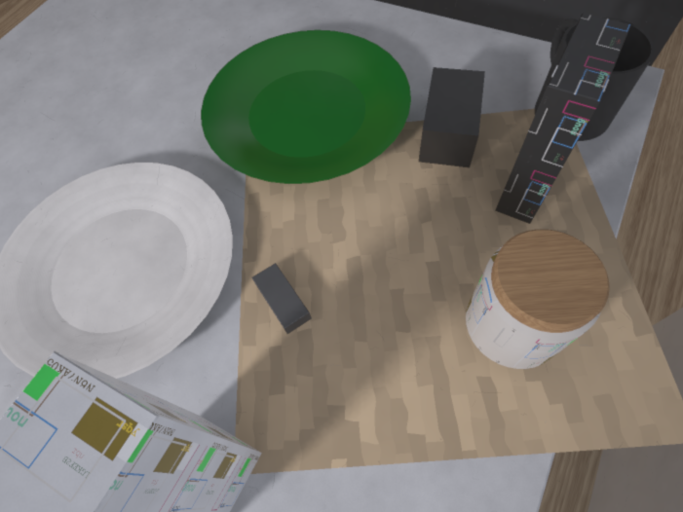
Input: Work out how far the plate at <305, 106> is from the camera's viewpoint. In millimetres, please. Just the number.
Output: 568
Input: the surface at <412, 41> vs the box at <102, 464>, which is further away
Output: surface at <412, 41>
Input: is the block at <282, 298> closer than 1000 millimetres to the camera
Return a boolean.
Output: True
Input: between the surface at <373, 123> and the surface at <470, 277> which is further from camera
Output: surface at <373, 123>
